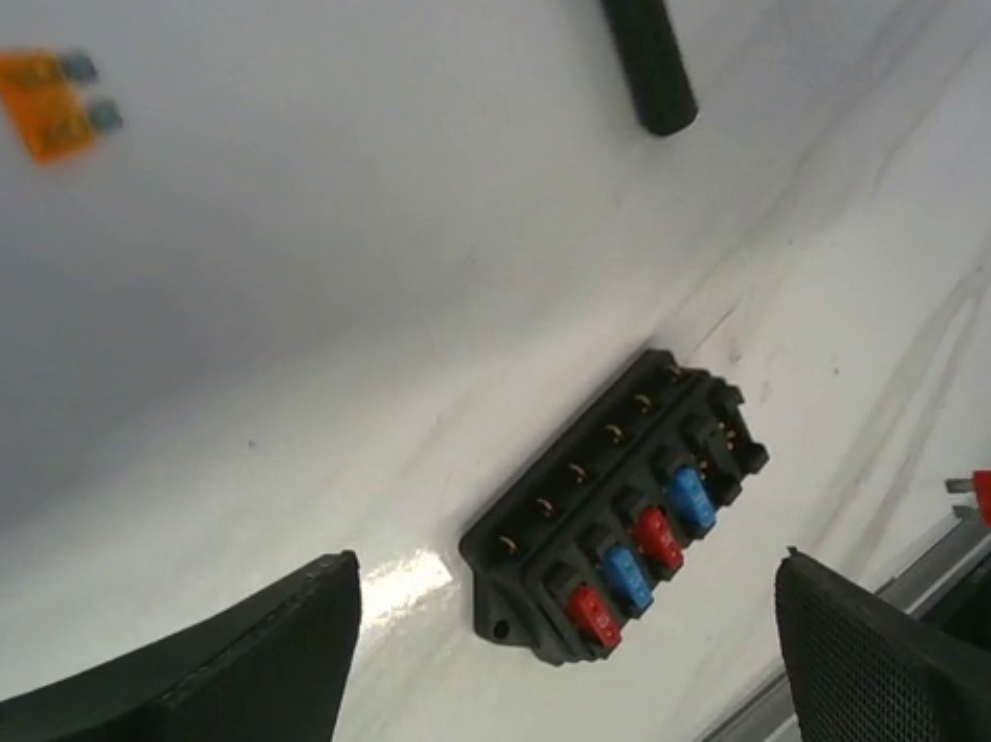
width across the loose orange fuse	2 cm
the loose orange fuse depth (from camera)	16 cm
